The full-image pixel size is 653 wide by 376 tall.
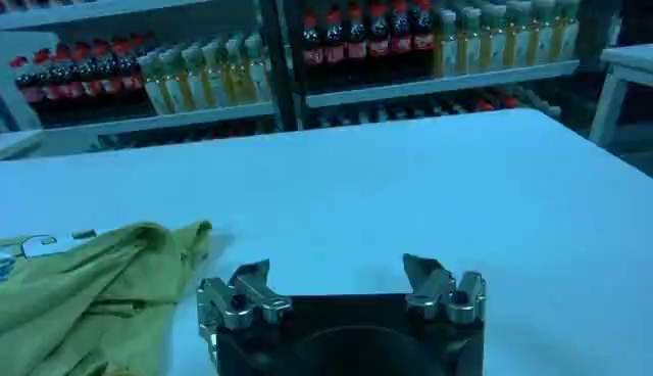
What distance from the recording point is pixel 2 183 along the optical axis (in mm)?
595

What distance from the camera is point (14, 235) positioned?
17.12 inches

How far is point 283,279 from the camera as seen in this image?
348 mm

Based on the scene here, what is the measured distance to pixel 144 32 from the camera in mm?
1164
